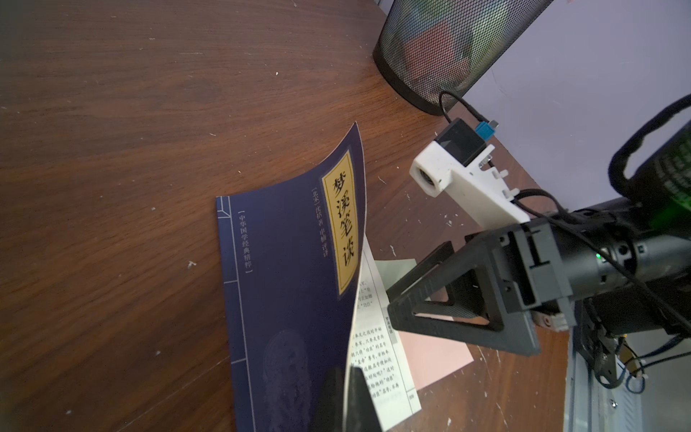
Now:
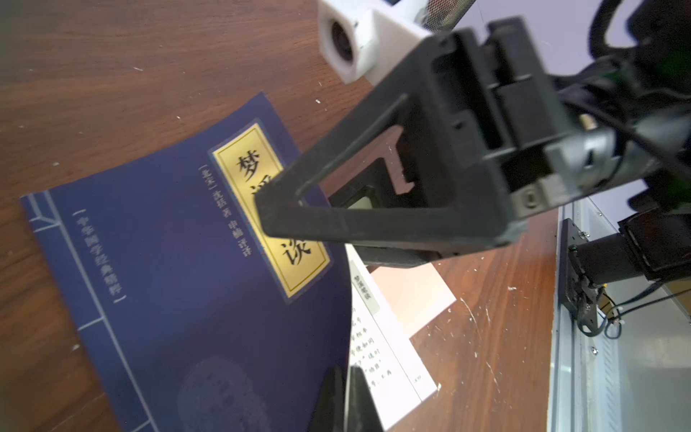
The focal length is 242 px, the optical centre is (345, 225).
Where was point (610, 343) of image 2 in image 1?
[632, 397]
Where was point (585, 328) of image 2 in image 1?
[603, 379]
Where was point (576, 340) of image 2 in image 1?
[593, 391]
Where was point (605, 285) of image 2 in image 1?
[624, 336]
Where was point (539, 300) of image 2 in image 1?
[552, 346]
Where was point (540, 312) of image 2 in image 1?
[553, 358]
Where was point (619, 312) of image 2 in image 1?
[641, 365]
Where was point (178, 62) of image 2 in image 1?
[241, 128]
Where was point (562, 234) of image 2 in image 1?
hidden
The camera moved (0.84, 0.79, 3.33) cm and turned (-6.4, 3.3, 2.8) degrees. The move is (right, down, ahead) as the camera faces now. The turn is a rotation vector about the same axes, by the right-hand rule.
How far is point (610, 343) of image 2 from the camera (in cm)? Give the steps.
Same point in image 1: (632, 397)
Lens distortion: small, but non-square pixels can throw off triangulation
Depth by eye ≈ 34.3 cm
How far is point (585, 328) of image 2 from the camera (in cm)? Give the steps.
Same point in image 1: (603, 379)
Lens distortion: small, but non-square pixels can throw off triangulation
Depth by eye ≈ 32.5 cm
